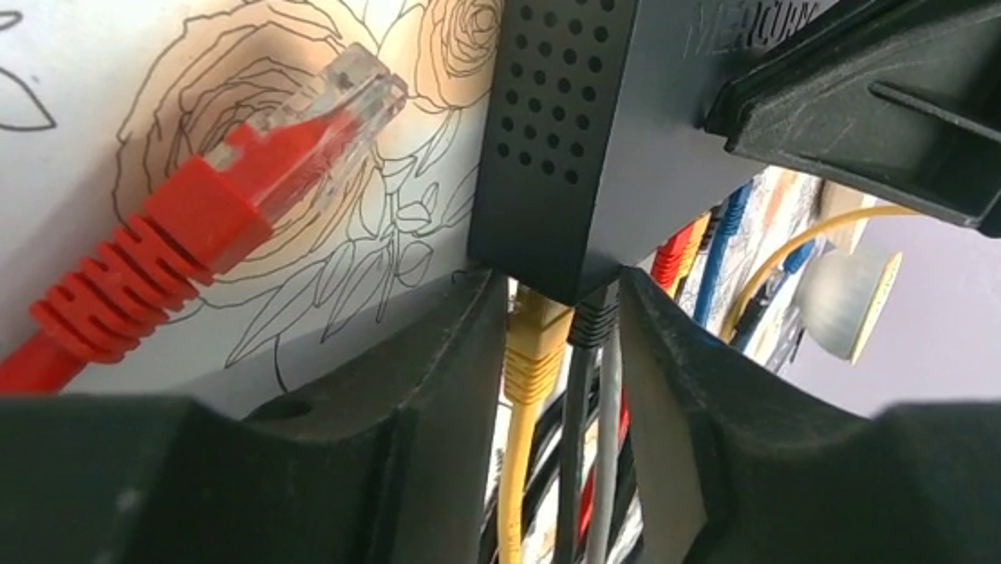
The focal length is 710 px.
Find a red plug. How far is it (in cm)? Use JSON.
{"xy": [214, 212], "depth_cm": 7.2}
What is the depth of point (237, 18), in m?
0.081
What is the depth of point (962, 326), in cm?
76.7
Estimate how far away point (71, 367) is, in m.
0.070
